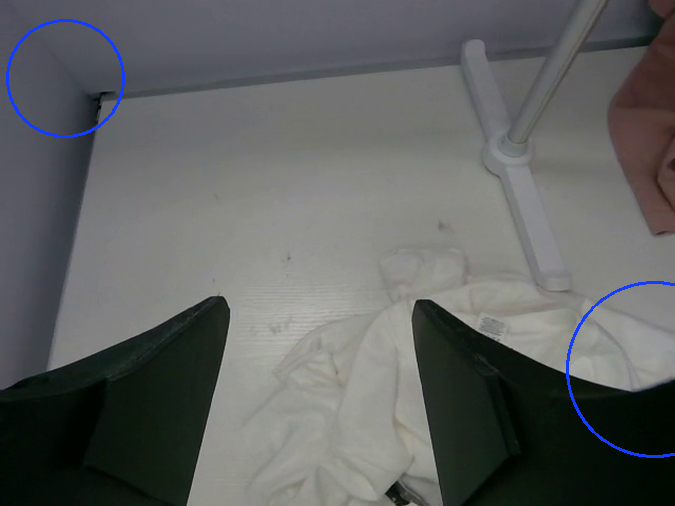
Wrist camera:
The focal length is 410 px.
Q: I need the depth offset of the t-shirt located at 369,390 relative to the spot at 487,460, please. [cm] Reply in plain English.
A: The t-shirt located at 369,390 is more remote from the camera than the spot at 487,460 by 31.2 cm.
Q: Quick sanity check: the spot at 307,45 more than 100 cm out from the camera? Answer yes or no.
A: no
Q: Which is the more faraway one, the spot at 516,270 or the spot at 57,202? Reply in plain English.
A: Comparing the spot at 57,202 and the spot at 516,270, the more distant object is the spot at 57,202.
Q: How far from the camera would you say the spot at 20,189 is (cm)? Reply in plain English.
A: The camera sees the spot at 20,189 at a depth of 49.7 cm.
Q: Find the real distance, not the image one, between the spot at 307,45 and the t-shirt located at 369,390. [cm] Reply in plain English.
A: The spot at 307,45 and the t-shirt located at 369,390 are 47.6 cm apart.
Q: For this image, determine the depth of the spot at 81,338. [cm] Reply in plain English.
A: The depth at the spot at 81,338 is 49.0 cm.
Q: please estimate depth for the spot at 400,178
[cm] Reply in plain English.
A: Seen from the camera, the spot at 400,178 lies at a depth of 53.2 cm.
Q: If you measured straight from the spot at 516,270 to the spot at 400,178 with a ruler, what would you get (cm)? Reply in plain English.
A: The spot at 516,270 and the spot at 400,178 sit about 18.0 cm from each other.
